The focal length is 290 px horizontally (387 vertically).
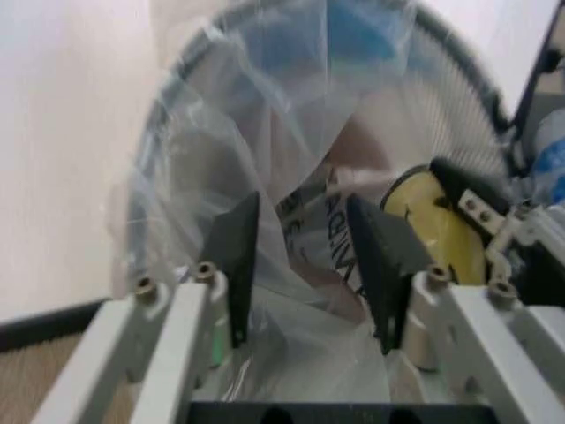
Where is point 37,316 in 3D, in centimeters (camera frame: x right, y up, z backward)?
(-41.7, -13.1, -48.2)

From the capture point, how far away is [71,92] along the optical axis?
0.357m

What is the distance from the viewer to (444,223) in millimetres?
202

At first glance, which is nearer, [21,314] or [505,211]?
[505,211]

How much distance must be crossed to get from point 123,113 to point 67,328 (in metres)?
0.327

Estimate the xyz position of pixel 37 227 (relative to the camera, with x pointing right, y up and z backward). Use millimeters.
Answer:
(-362, -15, -418)

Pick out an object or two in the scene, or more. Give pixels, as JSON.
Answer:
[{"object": "garbage bag", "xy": [291, 132]}]

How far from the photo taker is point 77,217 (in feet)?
1.403

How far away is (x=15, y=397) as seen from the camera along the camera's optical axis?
0.451 meters

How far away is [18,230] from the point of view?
16.26 inches

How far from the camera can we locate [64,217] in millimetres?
423

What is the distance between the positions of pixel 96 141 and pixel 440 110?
413mm

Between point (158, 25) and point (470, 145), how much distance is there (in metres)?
0.347

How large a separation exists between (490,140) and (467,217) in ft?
0.133

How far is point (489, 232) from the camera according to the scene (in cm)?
18.5

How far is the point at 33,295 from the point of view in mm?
465

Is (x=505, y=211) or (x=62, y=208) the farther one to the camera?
(x=62, y=208)

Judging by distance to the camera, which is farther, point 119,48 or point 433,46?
point 119,48
